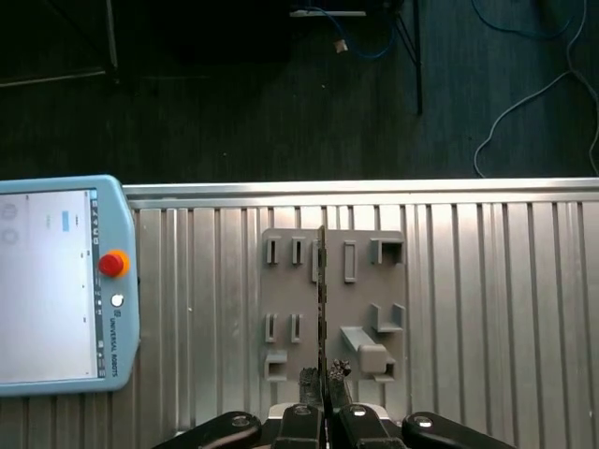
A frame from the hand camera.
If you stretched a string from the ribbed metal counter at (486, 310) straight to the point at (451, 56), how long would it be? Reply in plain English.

The distance is about 4 feet.

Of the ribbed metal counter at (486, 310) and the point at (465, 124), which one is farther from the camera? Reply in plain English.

The point at (465, 124) is more distant.

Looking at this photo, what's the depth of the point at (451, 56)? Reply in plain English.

Roughly 5 feet.

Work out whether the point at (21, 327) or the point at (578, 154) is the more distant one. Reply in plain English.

The farther one is the point at (578, 154).

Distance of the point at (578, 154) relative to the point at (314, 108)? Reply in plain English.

Somewhere around 3 feet.

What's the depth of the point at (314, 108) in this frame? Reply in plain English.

Estimated at 5 feet.

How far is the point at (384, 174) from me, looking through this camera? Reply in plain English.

5 feet or so.

